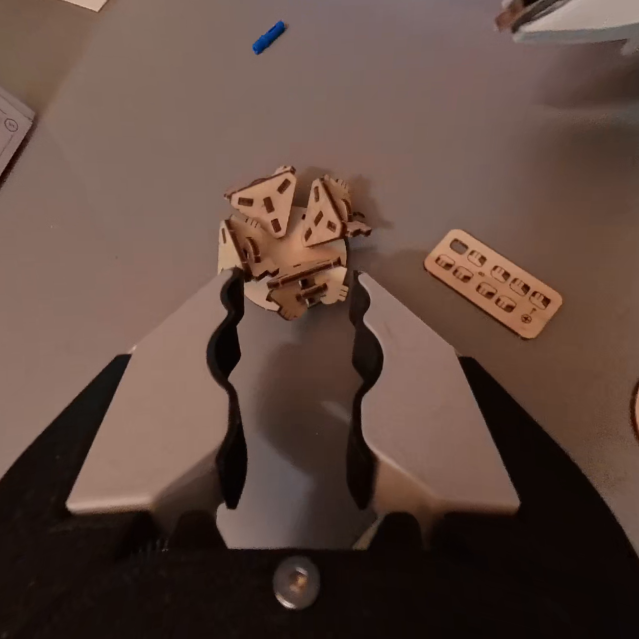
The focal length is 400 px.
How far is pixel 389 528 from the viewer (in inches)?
2.37

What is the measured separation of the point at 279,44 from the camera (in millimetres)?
225

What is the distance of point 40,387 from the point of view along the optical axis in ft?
0.56

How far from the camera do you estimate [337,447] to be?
157mm

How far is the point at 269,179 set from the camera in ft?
0.54

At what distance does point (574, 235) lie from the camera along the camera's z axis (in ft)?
0.58

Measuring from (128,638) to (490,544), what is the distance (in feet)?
0.16

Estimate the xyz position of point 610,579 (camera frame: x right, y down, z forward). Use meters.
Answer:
(0.040, 0.035, 0.056)

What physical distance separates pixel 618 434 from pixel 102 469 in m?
0.17

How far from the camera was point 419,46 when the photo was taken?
217mm

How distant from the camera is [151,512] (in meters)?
0.06

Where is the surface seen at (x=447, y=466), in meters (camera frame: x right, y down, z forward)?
(0.022, 0.026, 0.070)

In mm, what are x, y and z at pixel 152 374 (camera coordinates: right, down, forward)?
(-37, 12, 86)

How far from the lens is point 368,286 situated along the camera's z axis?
122 mm
